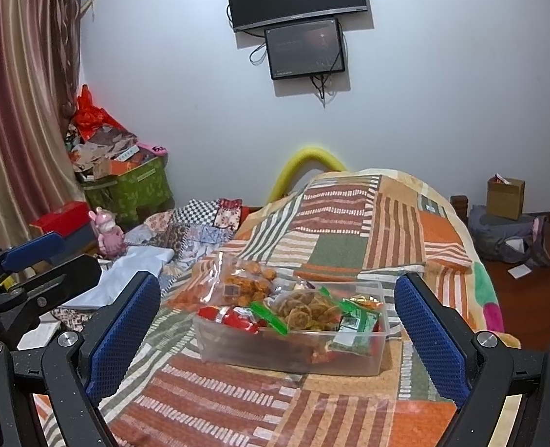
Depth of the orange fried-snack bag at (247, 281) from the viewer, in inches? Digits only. 15.9
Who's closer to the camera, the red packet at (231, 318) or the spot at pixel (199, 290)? red packet at (231, 318)
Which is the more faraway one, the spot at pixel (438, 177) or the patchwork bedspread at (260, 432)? spot at pixel (438, 177)
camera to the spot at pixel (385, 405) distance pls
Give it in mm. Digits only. 290
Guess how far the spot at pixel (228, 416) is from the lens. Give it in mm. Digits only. 306
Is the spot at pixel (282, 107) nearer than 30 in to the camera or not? no
